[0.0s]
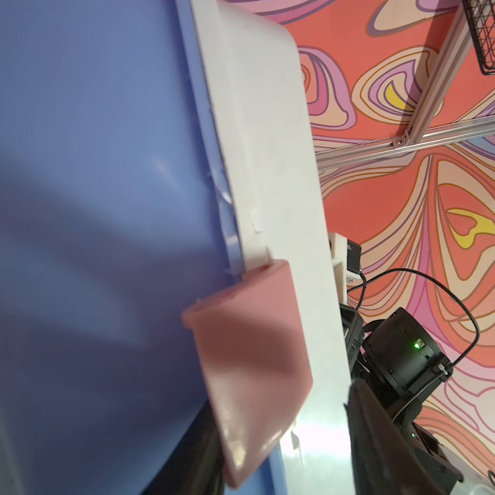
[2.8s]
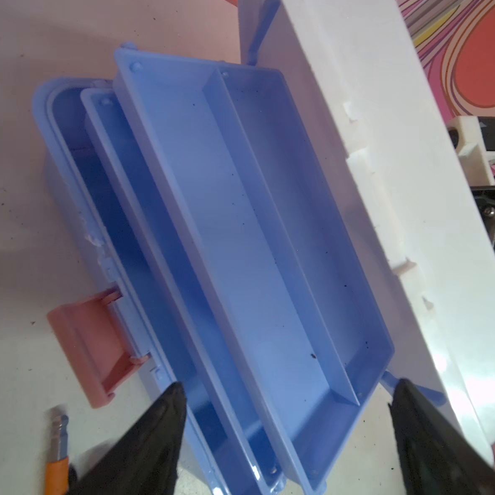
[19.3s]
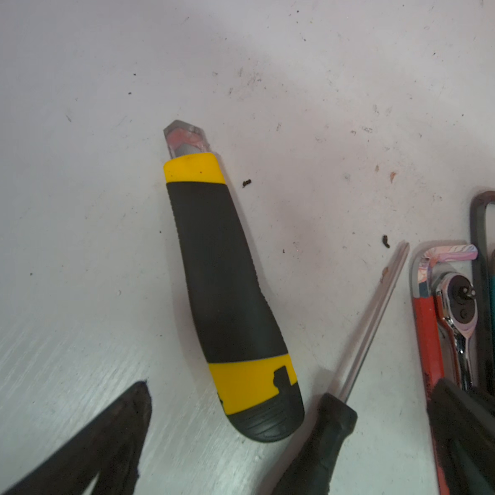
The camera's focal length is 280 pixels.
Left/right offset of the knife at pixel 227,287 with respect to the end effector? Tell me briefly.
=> Around 2.8 cm left.
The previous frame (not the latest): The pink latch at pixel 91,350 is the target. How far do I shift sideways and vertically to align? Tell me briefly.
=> 7.6 cm left and 0.2 cm up, roughly.
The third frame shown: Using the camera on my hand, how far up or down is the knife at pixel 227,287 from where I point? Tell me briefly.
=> Approximately 0.6 cm up.
